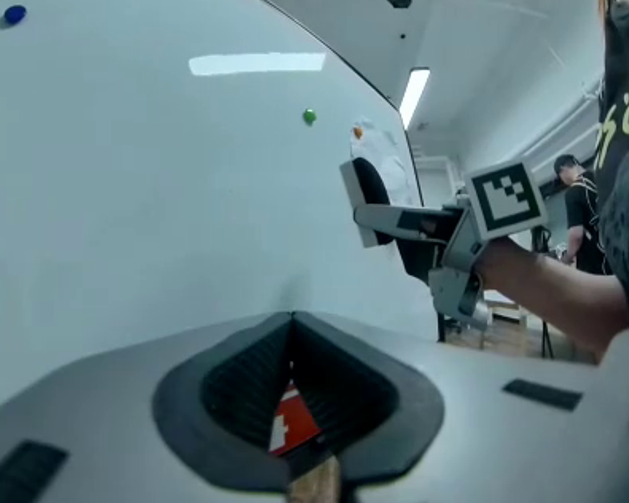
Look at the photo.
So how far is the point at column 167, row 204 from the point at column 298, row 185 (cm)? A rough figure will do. Straight line: 22 centimeters.
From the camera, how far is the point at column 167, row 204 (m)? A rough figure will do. It's 0.24 meters away.
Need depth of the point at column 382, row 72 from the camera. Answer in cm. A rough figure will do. The camera is 263 centimeters from the point at column 382, row 72.
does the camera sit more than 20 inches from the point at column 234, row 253 Nope
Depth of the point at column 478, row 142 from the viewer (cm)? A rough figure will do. It's roughly 316 centimeters from the lens.
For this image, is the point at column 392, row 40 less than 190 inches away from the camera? Yep
